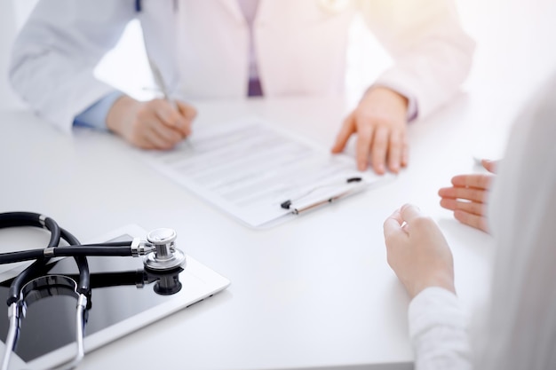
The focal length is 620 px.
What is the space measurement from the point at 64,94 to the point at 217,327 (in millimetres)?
691

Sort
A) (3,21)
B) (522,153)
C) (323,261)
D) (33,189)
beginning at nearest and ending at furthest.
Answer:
1. (522,153)
2. (323,261)
3. (33,189)
4. (3,21)

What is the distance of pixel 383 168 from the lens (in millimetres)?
970

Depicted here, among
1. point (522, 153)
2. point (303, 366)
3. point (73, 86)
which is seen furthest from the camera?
point (73, 86)

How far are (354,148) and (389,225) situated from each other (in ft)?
1.06

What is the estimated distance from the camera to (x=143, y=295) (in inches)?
26.5

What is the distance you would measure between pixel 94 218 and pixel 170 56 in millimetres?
621

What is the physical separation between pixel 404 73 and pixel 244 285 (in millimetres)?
665

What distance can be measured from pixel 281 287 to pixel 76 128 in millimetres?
620

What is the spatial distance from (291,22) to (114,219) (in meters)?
0.69

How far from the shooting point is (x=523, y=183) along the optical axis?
1.52ft

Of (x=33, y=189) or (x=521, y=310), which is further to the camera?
(x=33, y=189)

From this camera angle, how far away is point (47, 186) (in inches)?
36.5

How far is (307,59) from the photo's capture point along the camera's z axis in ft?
4.54

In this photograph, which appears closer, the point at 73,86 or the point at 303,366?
the point at 303,366

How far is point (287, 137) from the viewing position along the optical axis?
110 centimetres

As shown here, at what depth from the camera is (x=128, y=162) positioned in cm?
101

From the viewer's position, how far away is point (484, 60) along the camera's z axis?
1.52m

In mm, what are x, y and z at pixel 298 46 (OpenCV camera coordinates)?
(46, -304, 1368)

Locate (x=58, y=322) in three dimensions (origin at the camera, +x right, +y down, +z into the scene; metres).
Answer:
(-0.22, 0.14, 0.62)

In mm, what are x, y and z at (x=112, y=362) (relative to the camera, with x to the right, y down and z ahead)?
(-156, 168, 588)

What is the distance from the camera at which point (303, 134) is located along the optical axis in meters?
1.13
